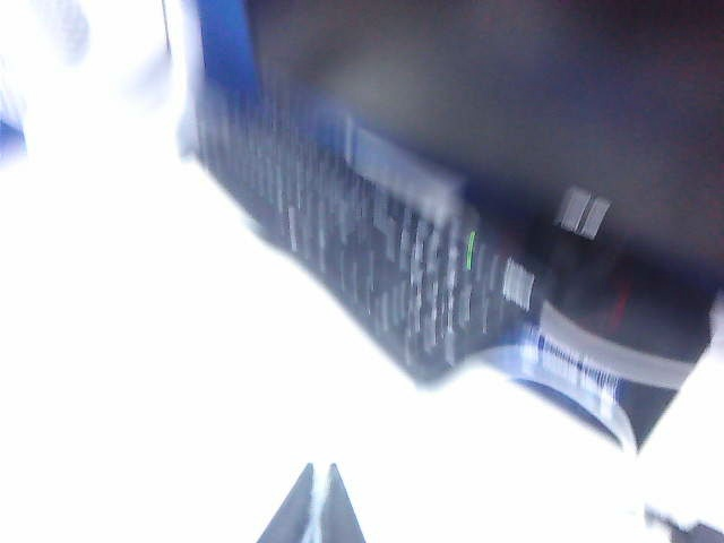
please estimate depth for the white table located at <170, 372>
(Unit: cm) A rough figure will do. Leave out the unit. 43
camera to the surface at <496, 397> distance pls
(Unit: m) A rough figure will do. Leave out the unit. 0.42
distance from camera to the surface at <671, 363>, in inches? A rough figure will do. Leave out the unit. 17
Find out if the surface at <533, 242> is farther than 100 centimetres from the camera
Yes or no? No
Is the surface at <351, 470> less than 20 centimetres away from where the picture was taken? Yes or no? No
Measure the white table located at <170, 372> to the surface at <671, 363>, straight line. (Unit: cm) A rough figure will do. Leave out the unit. 42
